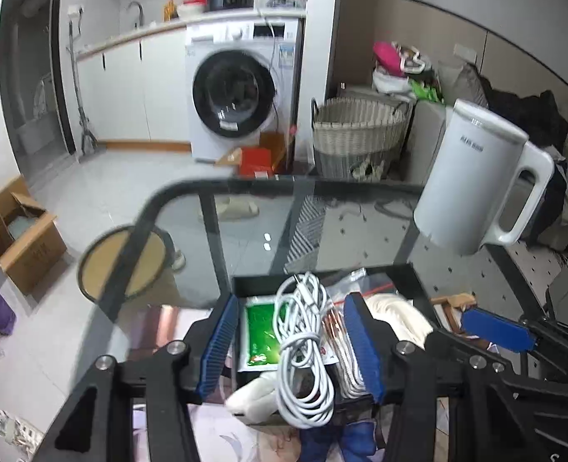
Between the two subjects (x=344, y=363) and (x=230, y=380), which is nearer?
(x=344, y=363)

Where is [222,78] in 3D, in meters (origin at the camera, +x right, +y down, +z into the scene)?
(-0.326, -0.796, 1.145)

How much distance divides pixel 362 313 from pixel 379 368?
31 mm

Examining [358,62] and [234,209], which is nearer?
[234,209]

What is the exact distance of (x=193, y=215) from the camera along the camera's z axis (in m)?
0.442

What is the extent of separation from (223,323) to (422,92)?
1.526m

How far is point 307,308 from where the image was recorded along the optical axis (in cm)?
18.0

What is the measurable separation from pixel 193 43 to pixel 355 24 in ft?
3.322

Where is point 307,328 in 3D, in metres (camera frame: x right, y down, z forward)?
(0.016, 0.067, 0.167)

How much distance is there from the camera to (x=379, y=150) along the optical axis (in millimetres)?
1030

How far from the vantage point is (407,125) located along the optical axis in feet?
3.828

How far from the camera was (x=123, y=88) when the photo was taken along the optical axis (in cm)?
133.0

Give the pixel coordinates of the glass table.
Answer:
(260, 221)

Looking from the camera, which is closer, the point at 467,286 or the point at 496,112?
the point at 467,286

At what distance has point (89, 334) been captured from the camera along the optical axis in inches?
8.89

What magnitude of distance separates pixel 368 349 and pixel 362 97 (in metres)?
1.439

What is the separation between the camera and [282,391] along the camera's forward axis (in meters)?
0.128

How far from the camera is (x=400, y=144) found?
115.8cm
